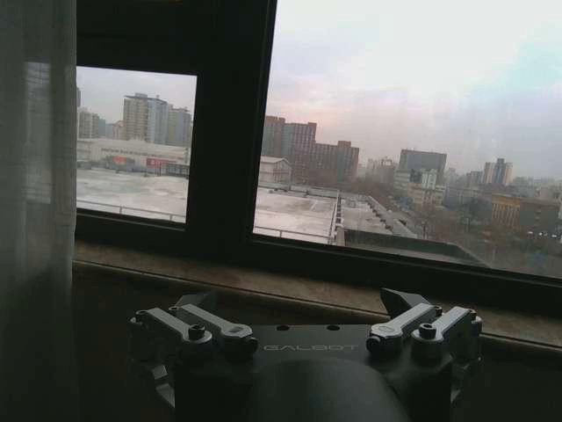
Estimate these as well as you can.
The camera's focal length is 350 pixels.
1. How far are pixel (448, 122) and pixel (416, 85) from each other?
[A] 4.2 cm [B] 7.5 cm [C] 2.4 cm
[B]
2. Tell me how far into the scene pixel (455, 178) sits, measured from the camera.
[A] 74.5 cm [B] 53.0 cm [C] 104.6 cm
[B]
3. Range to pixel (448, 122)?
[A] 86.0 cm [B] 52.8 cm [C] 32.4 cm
[B]
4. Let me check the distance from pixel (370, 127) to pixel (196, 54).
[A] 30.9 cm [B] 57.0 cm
[A]
